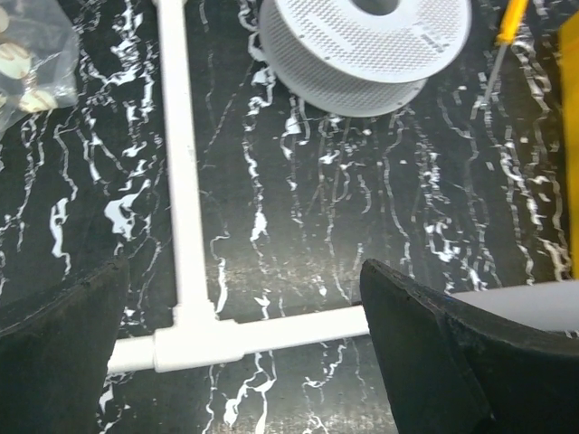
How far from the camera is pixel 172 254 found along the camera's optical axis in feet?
1.110

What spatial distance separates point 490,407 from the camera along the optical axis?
75 mm

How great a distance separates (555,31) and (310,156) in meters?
0.377

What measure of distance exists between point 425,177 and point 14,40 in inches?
15.69

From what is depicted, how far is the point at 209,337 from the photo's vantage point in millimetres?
304

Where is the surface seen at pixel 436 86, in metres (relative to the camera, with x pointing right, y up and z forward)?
(0.163, 0.146, 0.456)

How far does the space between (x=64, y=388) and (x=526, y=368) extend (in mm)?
101

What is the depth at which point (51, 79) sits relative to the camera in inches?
12.54

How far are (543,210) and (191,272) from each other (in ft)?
1.253

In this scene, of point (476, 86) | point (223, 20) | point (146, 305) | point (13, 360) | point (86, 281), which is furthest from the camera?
point (476, 86)

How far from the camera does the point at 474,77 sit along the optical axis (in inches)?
18.62

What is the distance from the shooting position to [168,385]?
0.313m

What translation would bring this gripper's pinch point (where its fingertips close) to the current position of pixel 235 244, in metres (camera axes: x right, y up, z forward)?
(-0.032, -0.006, 0.208)

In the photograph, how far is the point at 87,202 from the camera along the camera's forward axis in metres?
0.331

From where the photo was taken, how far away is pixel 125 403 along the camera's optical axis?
0.988ft

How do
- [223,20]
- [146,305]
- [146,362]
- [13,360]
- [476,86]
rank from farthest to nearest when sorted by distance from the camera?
[476,86], [223,20], [146,305], [146,362], [13,360]

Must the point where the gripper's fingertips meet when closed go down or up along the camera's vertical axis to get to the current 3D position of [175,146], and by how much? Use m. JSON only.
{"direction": "up", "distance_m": 0.081}

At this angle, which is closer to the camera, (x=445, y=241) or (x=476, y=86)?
(x=445, y=241)

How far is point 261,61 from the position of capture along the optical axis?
40.9cm

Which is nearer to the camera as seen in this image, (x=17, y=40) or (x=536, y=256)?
(x=17, y=40)

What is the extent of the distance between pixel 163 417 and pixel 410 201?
0.306m

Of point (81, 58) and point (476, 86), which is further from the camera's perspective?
point (476, 86)

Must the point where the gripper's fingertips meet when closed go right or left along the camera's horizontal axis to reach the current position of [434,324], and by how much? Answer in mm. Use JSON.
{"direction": "right", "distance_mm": 52}

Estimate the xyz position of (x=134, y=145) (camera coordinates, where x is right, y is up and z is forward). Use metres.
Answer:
(-0.145, 0.067, 0.353)

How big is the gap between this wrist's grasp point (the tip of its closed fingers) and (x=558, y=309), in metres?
0.167

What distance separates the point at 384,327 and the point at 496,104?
1.409 feet

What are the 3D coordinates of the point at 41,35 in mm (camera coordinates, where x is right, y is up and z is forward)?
(-210, 154, 309)
